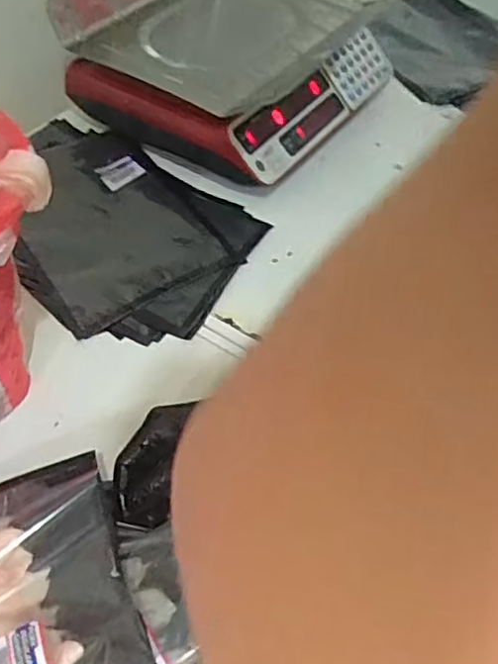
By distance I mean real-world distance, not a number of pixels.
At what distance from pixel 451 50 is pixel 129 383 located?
76.9 centimetres

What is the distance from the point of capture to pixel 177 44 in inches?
36.15

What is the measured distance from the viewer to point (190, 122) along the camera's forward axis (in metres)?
0.748

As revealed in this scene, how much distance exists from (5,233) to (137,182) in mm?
349

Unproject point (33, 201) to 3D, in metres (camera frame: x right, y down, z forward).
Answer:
(-0.158, -0.095, 0.446)

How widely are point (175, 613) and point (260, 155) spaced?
52.9 centimetres

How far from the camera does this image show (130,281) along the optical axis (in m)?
0.679

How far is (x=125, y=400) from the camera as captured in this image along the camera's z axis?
0.581 m

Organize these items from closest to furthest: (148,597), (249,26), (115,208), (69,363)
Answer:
(148,597) → (69,363) → (115,208) → (249,26)

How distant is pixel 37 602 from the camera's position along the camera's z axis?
421 millimetres

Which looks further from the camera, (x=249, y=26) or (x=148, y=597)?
(x=249, y=26)

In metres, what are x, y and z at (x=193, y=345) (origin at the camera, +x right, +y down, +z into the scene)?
(-0.057, 0.015, 0.621)

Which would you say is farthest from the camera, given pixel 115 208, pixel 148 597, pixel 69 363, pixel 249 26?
pixel 249 26

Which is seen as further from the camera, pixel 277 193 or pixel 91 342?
pixel 277 193

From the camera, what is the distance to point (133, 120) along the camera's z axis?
782 mm

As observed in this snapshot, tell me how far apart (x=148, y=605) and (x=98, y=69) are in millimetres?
623

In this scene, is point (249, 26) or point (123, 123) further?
point (249, 26)

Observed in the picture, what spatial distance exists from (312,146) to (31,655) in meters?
0.647

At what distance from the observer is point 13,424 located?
55.7 cm

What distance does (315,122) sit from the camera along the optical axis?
2.562 ft

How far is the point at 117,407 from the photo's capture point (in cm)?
57.8

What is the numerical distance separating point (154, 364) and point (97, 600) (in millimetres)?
249

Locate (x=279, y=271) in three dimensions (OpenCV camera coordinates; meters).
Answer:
(0.035, -0.068, 0.697)
